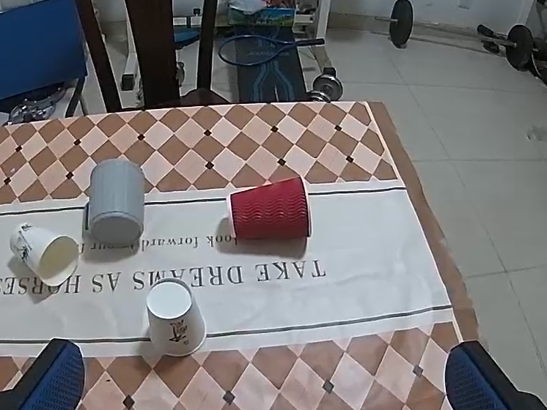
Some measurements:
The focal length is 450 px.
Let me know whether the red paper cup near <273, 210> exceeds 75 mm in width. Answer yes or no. yes
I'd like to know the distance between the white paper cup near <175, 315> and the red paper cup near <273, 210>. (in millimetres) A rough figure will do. 194 mm
